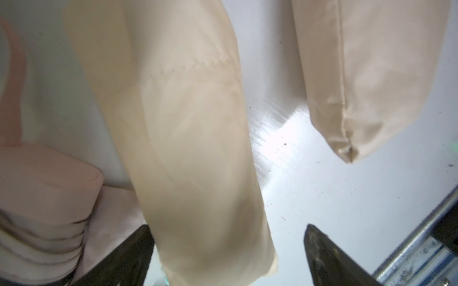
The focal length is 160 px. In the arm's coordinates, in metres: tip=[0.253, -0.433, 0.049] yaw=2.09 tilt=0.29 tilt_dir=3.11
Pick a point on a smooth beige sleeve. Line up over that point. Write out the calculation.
Smooth beige sleeve: pixel (158, 55)
Spot straight below the gripper: (221, 201)
Offset right in the picture ≈ -0.028 m
Offset up in the picture ≈ 0.088 m
Picture right, in the arm's axes = (cos(yaw), sin(yaw)) = (cos(2.09), sin(2.09)) = (-0.496, 0.868)
Picture up, in the arm's axes = (-sin(yaw), cos(yaw)) = (-0.868, -0.496)
Move = offset right × picture right + offset up × picture up = -0.028 × (-0.496, 0.868) + 0.088 × (-0.868, -0.496) = (-0.062, -0.068) m
Target = tip + move = (0.253, -0.433) + (-0.062, -0.068) = (0.191, -0.501) m
Distance to move = √((-0.062)² + (-0.068)²) = 0.092 m
Lined up already (within 0.02 m)? 0.092 ≥ 0.02, so no
